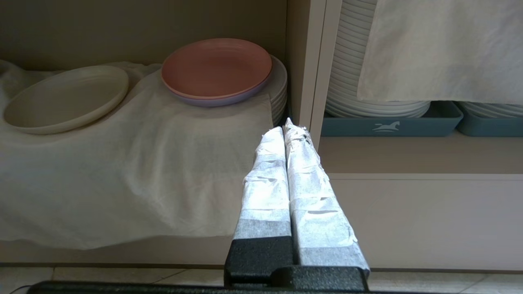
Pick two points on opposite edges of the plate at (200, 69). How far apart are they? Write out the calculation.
Real size: about 18.8 cm
Edges: (161, 71), (271, 66)
Apparent size = sqrt((271 - 161)^2 + (71 - 66)^2) = 110 px
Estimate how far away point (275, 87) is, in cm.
44.1
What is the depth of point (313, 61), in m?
0.288
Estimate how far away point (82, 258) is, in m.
0.678
